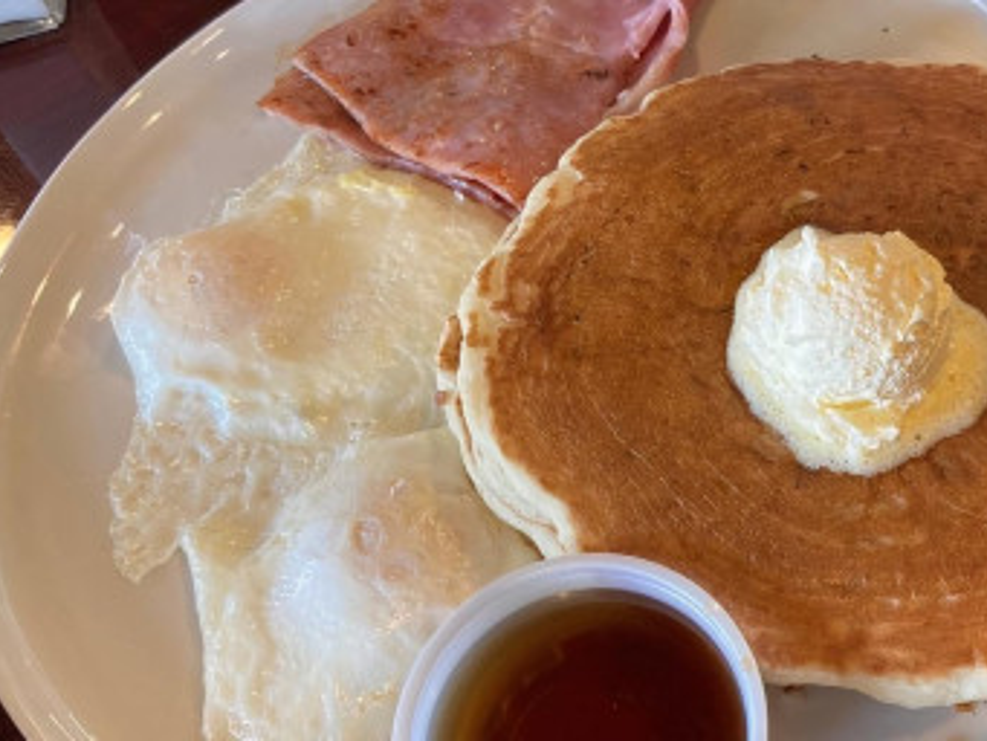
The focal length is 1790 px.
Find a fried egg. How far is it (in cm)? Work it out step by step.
Location: (285, 337)
Edge pixels: (111, 528), (435, 186)
Apparent size = sqrt((435 - 111)**2 + (528 - 186)**2) = 471 px
Physical size ~ 10.5 cm
Depth = focal length * physical size / apparent size = 1790 * 10.5 / 471 = 39.9 cm
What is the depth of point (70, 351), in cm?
41.0
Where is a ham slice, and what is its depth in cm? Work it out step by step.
Location: (354, 137)
Edge pixels: (273, 88), (513, 215)
Apparent size = sqrt((513 - 273)**2 + (215 - 88)**2) = 272 px
Physical size ~ 6.5 cm
Depth = focal length * physical size / apparent size = 1790 * 6.5 / 272 = 42.8 cm
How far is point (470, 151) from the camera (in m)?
0.415
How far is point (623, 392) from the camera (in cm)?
35.3
